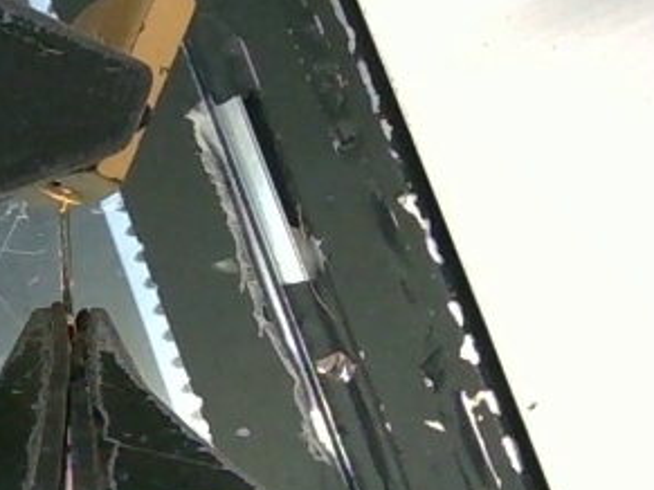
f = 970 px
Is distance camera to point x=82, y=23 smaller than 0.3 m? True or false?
True.
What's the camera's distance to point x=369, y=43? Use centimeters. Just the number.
32.5
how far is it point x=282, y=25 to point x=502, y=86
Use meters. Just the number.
0.077
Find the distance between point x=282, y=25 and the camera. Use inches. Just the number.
13.2
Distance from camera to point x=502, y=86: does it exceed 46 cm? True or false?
False.
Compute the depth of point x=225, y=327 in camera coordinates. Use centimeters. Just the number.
36.6
